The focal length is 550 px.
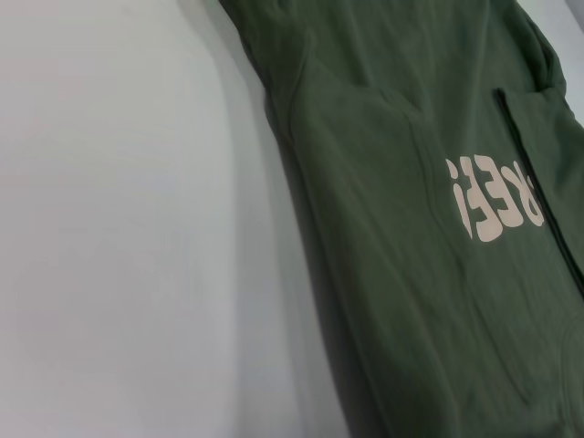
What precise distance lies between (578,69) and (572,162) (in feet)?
1.111

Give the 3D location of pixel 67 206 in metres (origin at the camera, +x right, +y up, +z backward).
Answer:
(-0.065, 0.005, -0.167)

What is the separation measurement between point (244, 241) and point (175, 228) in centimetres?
2.9

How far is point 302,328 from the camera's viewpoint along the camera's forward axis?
0.209 m

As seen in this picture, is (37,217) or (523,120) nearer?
(37,217)

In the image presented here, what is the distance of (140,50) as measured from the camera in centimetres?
21.4

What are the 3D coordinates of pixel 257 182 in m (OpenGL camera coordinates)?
(-0.012, 0.017, -0.226)

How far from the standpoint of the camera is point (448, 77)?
381mm

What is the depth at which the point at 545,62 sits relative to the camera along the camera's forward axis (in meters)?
0.524

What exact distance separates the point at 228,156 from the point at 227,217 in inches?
1.12

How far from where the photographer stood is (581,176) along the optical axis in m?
0.443

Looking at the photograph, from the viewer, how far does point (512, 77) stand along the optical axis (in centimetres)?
48.2

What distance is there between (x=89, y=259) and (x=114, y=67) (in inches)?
3.01

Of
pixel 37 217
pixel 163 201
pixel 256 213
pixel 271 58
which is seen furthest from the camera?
pixel 271 58

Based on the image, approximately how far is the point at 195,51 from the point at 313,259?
0.100 meters

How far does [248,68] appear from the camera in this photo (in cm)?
25.5

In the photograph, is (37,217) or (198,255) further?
(198,255)

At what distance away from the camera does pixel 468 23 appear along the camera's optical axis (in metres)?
0.467

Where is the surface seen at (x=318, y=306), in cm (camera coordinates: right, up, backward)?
(1.3, -3.3, -22.0)

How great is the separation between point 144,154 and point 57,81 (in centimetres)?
3.5

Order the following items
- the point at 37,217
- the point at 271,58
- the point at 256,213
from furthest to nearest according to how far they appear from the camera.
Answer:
the point at 271,58, the point at 256,213, the point at 37,217

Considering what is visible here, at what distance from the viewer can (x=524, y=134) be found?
42.2 cm

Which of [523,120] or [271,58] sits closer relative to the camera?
[271,58]
